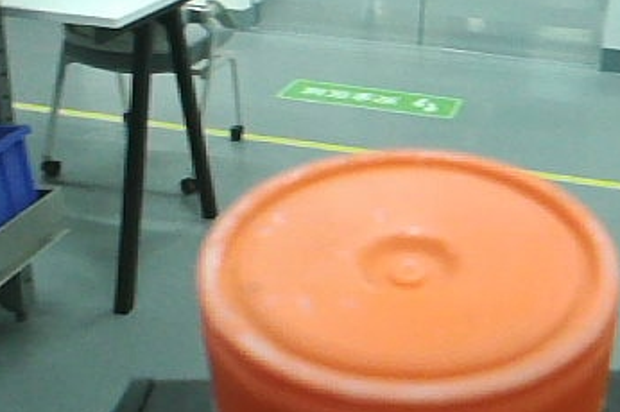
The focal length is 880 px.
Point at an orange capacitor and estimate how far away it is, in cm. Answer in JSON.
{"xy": [409, 307], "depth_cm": 8.2}
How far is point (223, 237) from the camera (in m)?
0.092
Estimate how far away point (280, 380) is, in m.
0.076
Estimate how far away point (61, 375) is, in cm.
187.4
